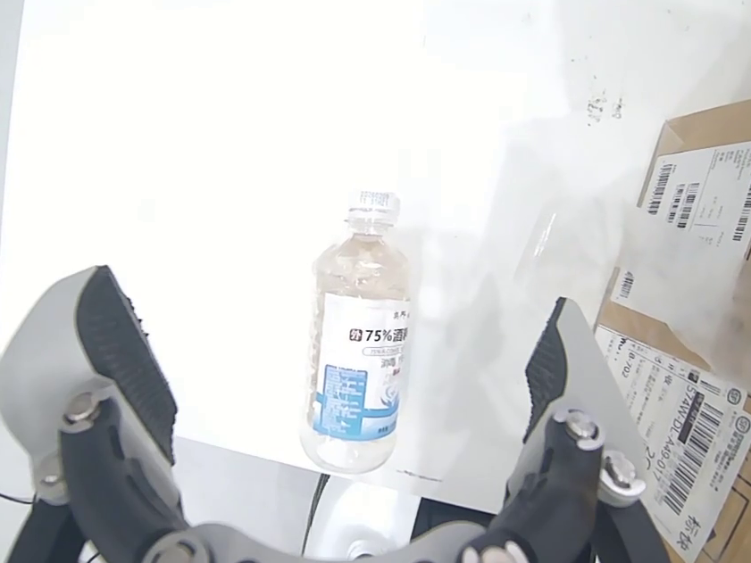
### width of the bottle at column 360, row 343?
About 6.1cm.

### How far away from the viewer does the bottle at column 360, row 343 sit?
It's 25.5cm away.

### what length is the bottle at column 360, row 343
18.4cm, roughly.

